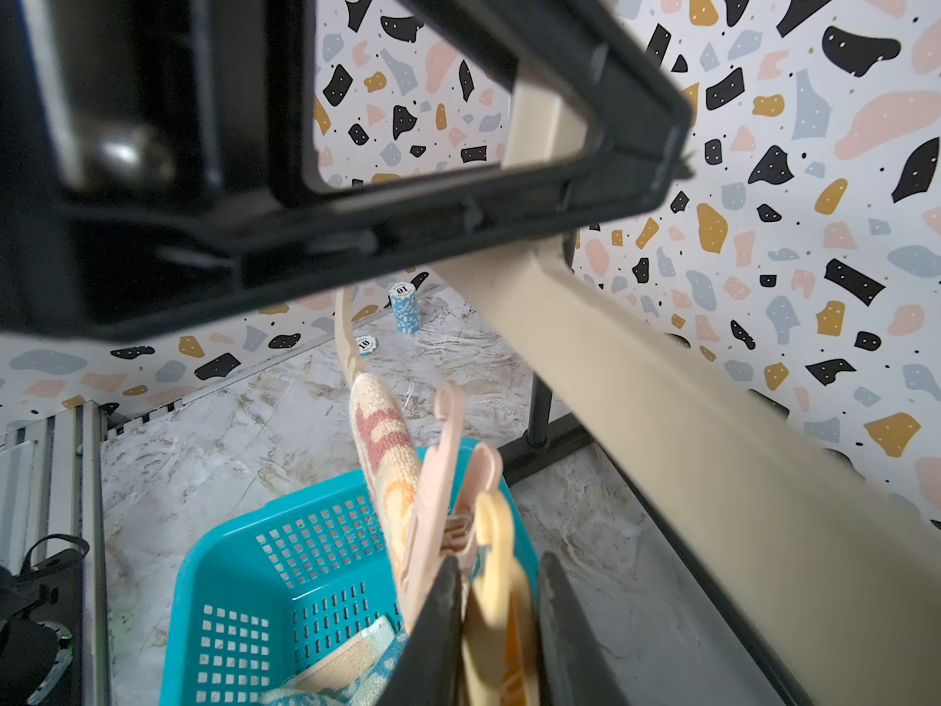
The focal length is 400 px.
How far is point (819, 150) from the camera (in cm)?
39.7
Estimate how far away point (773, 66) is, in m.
0.401
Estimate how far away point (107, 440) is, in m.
0.504
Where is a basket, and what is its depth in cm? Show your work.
Pixel: (283, 584)
Endpoints: (230, 520), (300, 671)
Apparent size = √((300 − 230)² + (671 − 520)²) = 166 px
True size ≈ 14.3 cm
Distance from the camera = focal length × true size / apparent size = 400 × 14.3 / 166 = 34.5 cm
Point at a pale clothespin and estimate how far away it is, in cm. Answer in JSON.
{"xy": [499, 628], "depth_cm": 6.9}
